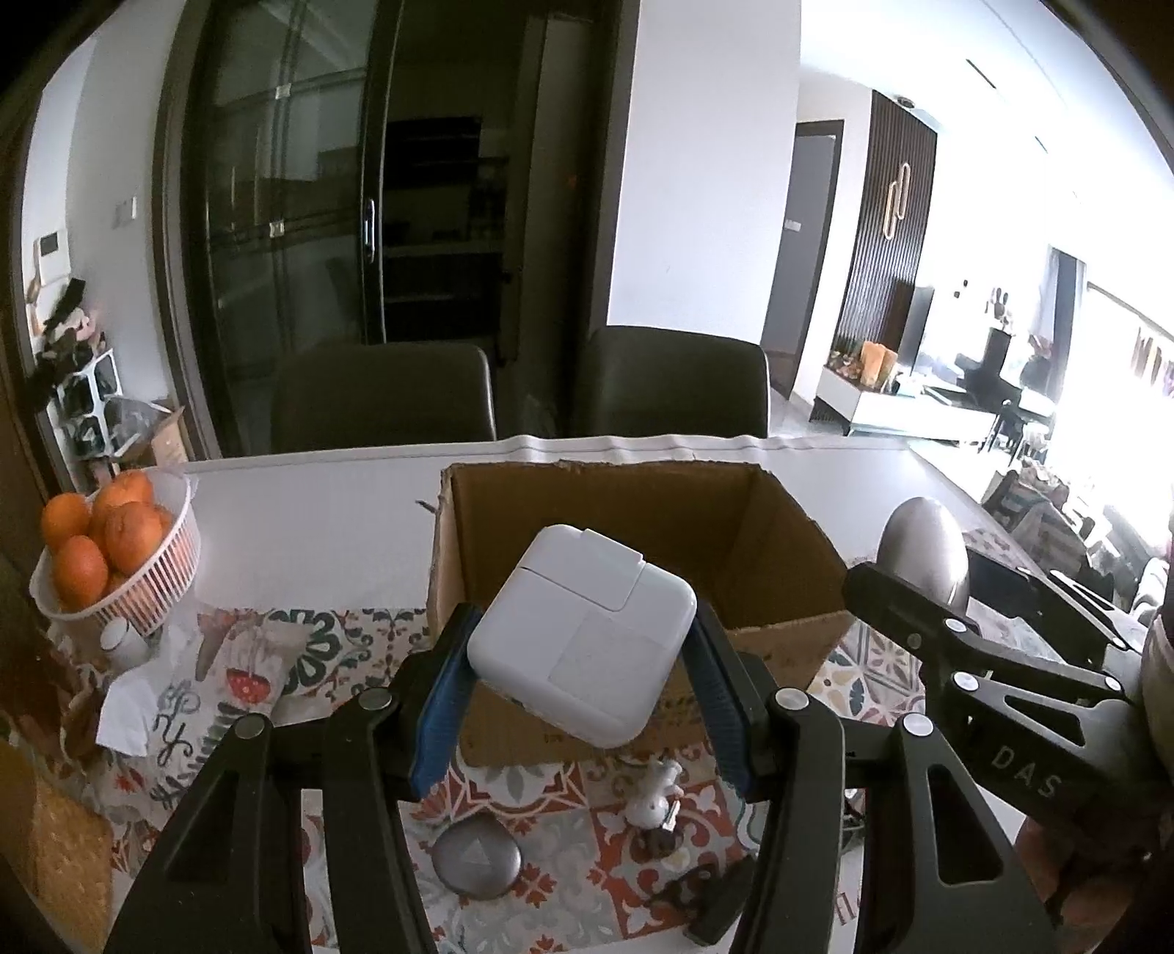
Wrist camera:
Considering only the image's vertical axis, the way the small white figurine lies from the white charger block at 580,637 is down.
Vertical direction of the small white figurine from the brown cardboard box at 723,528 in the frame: down
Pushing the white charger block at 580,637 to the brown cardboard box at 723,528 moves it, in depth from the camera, farther
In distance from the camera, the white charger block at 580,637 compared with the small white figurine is closer.
